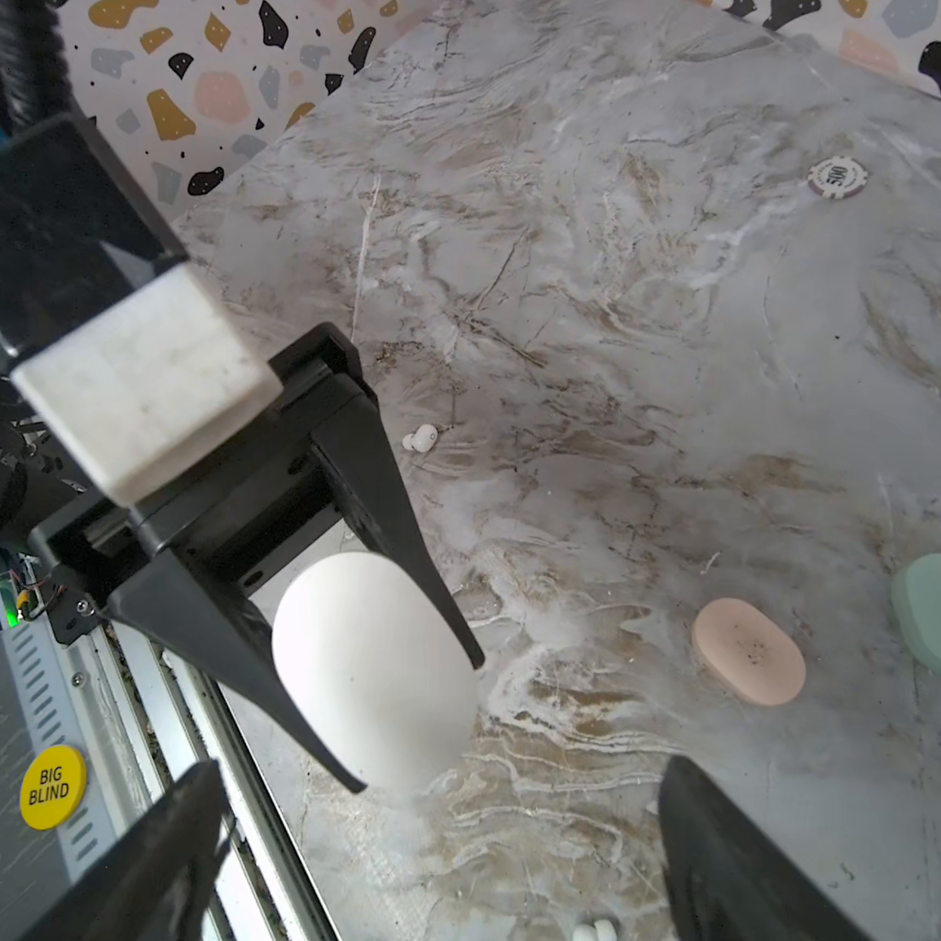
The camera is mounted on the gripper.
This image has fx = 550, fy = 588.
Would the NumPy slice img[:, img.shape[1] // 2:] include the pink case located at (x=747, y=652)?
yes
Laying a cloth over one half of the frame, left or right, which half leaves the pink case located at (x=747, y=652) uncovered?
left
